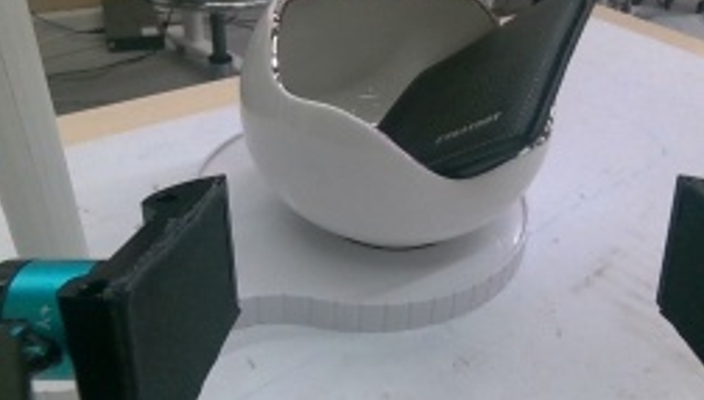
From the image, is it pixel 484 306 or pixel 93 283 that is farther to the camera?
pixel 484 306

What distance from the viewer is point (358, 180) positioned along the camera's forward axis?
0.727 ft

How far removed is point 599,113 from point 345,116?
0.290 metres

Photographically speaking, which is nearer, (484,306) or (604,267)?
(484,306)

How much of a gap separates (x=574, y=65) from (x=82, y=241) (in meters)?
0.426

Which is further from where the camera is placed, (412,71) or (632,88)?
(632,88)

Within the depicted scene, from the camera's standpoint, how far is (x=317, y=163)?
0.738 ft

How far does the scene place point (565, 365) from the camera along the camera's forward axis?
9.35 inches

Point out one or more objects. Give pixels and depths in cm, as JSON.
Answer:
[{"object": "white bowl", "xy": [333, 152], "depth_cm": 21.8}]

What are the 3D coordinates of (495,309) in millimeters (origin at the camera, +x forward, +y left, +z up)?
(262, -64, -48)

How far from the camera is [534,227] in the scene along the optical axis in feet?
1.026

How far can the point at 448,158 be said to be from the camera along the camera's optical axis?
0.217 meters

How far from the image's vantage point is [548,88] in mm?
204

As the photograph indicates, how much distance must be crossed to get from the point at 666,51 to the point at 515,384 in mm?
448

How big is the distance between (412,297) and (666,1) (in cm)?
314.0

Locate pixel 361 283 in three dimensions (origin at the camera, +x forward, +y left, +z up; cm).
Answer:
(25.2, -0.5, -3.5)

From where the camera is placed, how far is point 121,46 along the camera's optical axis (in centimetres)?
204.5

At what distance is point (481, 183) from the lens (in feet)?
0.731
